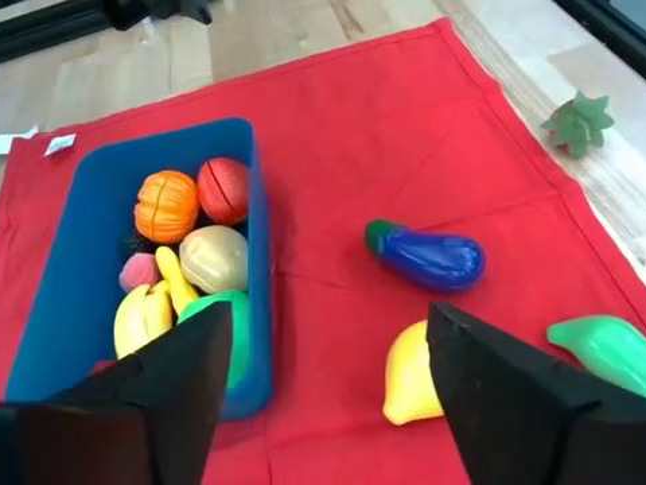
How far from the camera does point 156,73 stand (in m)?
0.46

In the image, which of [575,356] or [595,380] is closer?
[595,380]

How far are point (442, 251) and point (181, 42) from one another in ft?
1.35

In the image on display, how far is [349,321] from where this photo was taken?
0.851ft

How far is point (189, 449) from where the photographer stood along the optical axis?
7.3 cm

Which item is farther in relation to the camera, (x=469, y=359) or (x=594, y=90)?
(x=594, y=90)

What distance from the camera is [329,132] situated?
0.36 m

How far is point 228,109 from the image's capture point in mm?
403

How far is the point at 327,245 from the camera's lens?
29.5cm

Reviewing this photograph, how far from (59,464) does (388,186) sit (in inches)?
11.57

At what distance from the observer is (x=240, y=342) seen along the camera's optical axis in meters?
0.22

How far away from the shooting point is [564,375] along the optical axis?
70 millimetres

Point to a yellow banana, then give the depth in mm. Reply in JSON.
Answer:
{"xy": [143, 321], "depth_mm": 246}

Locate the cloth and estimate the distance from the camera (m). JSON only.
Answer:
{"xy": [329, 338], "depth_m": 0.255}

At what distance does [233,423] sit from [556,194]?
0.24 m

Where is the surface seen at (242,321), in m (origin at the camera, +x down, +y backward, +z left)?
(0.041, -0.226, 0.042)

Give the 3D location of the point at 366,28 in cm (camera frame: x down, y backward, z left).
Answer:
(-21.4, -44.3, -4.3)

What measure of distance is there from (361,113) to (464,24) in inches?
5.87

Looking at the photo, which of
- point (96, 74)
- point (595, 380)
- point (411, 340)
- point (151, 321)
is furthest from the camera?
point (96, 74)
